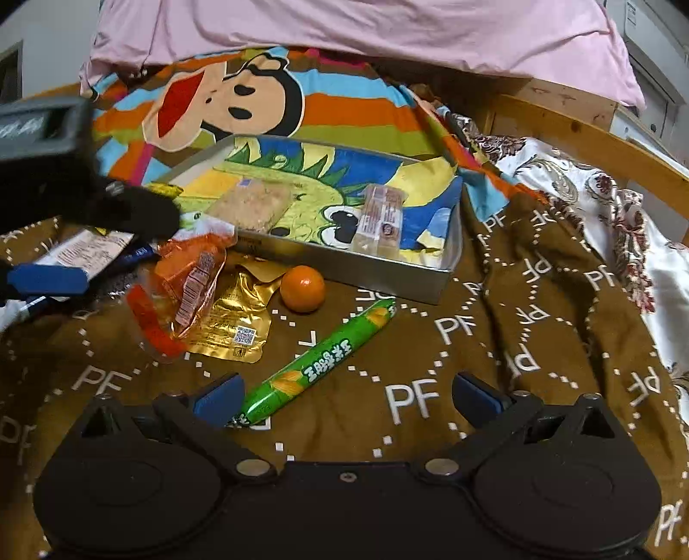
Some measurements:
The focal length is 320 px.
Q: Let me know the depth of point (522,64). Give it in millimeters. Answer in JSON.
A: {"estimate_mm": 527}
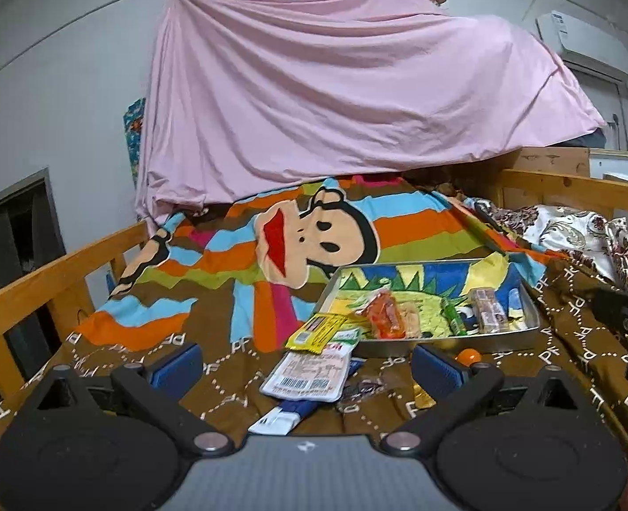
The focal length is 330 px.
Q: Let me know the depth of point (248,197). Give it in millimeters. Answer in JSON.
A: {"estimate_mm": 966}
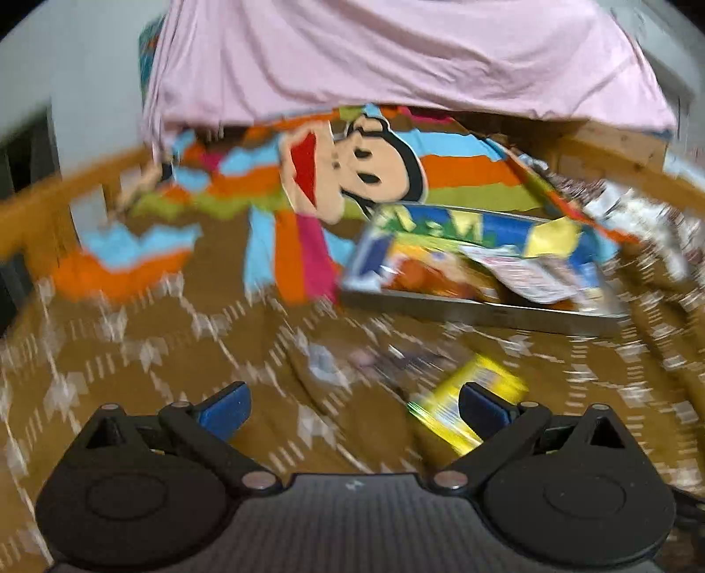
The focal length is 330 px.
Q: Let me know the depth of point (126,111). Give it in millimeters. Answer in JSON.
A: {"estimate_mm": 816}
